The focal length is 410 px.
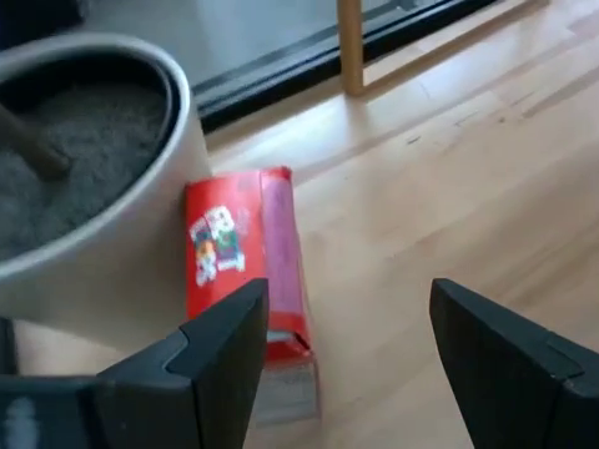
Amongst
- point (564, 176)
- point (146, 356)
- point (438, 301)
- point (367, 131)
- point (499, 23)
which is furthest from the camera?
point (499, 23)

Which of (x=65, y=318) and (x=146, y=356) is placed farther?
(x=65, y=318)

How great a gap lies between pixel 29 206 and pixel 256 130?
0.214 metres

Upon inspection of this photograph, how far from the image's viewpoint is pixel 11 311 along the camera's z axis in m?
0.150

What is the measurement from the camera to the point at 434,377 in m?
0.220

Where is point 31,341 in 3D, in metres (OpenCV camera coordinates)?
(-0.177, 0.078, 0.274)

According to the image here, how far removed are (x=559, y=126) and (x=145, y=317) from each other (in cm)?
32.5

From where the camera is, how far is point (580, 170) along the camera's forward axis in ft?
0.928

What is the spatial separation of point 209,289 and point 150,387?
78 mm

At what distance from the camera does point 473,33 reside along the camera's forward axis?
15.25 inches

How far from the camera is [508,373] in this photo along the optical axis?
7.0 cm

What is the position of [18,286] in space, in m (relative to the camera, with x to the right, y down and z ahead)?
(-0.091, 0.020, 0.134)

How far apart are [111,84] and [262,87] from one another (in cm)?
18.1

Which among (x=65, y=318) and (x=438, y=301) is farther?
(x=65, y=318)

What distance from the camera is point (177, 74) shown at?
17.0cm

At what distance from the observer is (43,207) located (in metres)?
0.163

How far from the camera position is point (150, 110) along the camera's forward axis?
0.592 ft

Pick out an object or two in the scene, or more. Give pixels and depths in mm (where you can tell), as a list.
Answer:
- red cereal box (248,270)
- white plant pot (104,187): 162 mm
